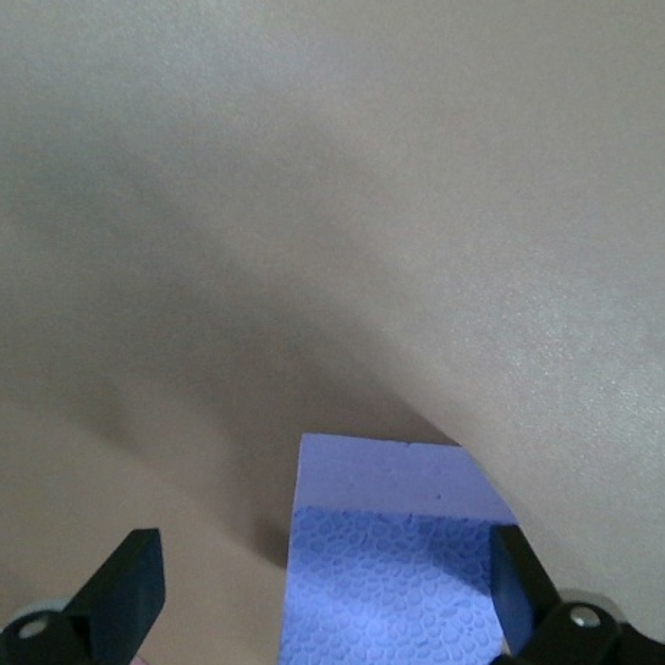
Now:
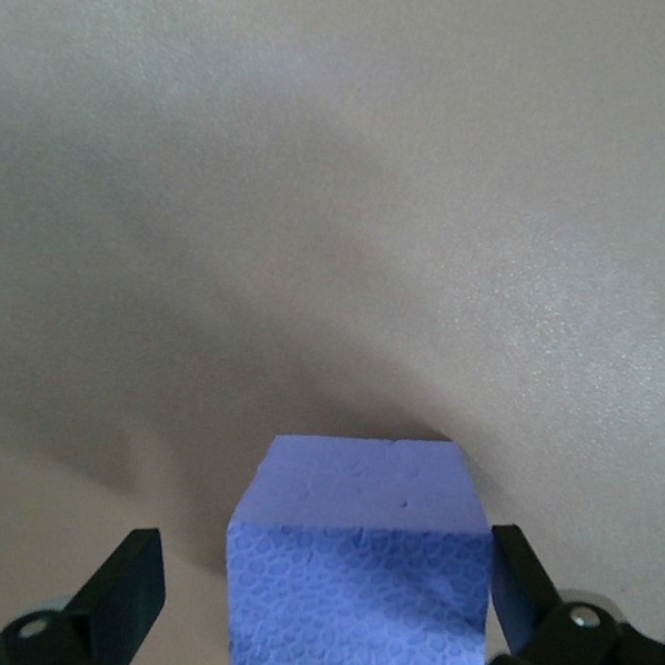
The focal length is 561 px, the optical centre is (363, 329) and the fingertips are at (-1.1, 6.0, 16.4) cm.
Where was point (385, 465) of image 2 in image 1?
[410, 463]
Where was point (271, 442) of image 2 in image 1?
[300, 437]
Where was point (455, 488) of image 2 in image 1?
[476, 485]
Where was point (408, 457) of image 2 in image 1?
[427, 458]
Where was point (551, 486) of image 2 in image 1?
[542, 494]
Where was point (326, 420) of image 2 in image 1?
[345, 418]
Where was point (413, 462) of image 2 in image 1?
[432, 462]
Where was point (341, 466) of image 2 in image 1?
[372, 462]
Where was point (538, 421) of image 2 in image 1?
[534, 435]
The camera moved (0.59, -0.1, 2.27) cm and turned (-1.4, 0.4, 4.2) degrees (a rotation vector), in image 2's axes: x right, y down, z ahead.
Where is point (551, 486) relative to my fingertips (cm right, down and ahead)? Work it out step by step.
In image 1: (542, 494)
Lens distortion: small
With the camera's turn undone = (542, 494) rotated by (1.4, -0.4, -4.2) degrees = (548, 466)
Parallax in y = 466 - 486 = -20 px
Pixels from centre = 466 - 329 = 137 px
Depth = (focal length * move down - pixels from centre * move ahead) / parallax = (561 * (-0.1) - 137 * 2.27) / (-20) = (-56.1 - 310.99) / (-20) = -367.09 / (-20) = 18.4 cm
Right of the camera = (x - centre x) * depth / focal length = (551 - 363) * 18.4 / 561 = 6.2 cm
Down from the camera = (y - centre y) * depth / focal length = (486 - 329) * 18.4 / 561 = 5.1 cm
From the fingertips = (right, down, depth) - fingertips = (6.2, 5.1, 18.4) - (-1.1, 6.0, 16.4) = (7.3, -0.9, 2.0) cm
Between the fingers? no
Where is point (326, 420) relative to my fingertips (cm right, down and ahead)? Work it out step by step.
In image 1: (345, 418)
Lens distortion: small
With the camera's turn undone = (345, 418) rotated by (1.4, -0.4, -4.2) degrees = (347, 405)
Parallax in x = 347 - 326 = 21 px
Pixels from centre = 347 - 363 = -16 px
Depth = (focal length * move right - pixels from centre * move ahead) / parallax = (561 * 0.59 - (-16) * 2.27) / 21 = (330.99 - (-36.32)) / 21 = 367.31 / 21 = 17.5 cm
Right of the camera = (x - centre x) * depth / focal length = (326 - 363) * 17.5 / 561 = -1.2 cm
Down from the camera = (y - centre y) * depth / focal length = (420 - 329) * 17.5 / 561 = 2.8 cm
From the fingertips = (right, down, depth) - fingertips = (-1.2, 2.8, 17.5) - (-1.1, 6.0, 16.4) = (-0.1, -3.2, 1.1) cm
Between the fingers? no
